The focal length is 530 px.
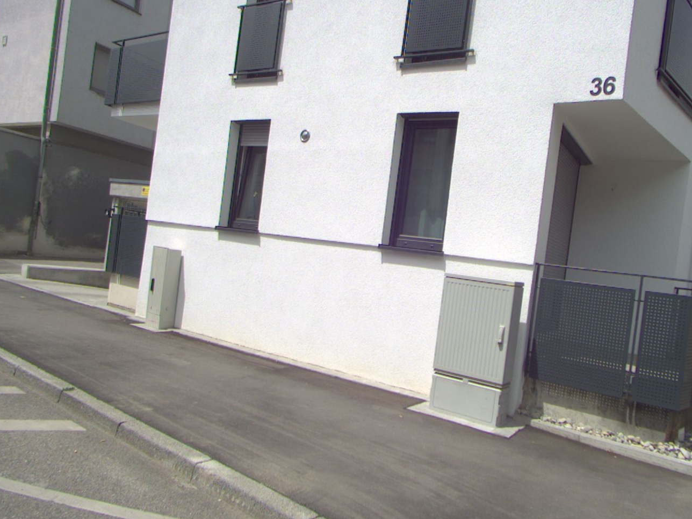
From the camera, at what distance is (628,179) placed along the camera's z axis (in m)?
7.17

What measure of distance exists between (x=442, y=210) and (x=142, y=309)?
538 cm

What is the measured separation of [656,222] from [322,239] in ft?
14.7

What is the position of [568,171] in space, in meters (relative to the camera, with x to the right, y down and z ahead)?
(3.13, -1.19, 7.31)

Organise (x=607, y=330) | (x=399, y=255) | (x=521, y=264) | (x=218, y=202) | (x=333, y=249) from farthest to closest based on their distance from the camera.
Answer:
(x=218, y=202) > (x=333, y=249) > (x=399, y=255) > (x=521, y=264) > (x=607, y=330)

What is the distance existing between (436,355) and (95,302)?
722 cm

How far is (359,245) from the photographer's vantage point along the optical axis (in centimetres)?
666

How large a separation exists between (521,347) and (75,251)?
15.4 meters

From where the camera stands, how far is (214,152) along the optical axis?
8.24 meters

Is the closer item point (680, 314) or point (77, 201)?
point (680, 314)

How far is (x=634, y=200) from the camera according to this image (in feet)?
23.3

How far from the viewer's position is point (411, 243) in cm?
642

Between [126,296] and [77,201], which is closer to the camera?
[126,296]

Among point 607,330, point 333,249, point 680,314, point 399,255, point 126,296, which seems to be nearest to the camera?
point 680,314

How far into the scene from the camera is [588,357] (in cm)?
505

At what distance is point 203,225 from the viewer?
8710mm

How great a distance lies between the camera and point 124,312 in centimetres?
948

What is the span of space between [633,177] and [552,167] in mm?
2395

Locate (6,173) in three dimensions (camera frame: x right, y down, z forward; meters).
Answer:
(-9.29, -2.28, 15.19)

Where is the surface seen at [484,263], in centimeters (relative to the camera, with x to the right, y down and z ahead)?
(152, 4, 573)

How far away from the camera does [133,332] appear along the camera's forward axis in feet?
25.8

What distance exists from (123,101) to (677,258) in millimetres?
9411

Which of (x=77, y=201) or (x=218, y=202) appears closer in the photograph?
(x=218, y=202)
